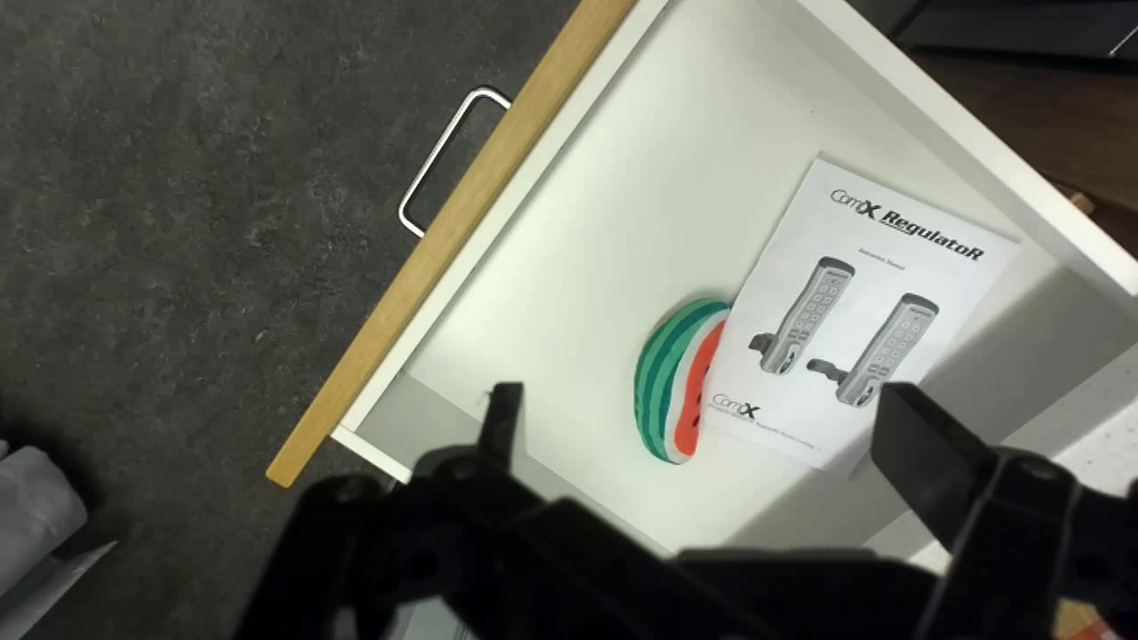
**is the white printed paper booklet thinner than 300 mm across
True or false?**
True

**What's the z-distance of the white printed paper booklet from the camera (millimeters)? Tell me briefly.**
The camera is 461 mm from the white printed paper booklet.

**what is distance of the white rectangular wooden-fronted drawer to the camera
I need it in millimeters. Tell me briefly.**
466 mm.

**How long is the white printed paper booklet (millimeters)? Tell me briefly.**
212 mm.

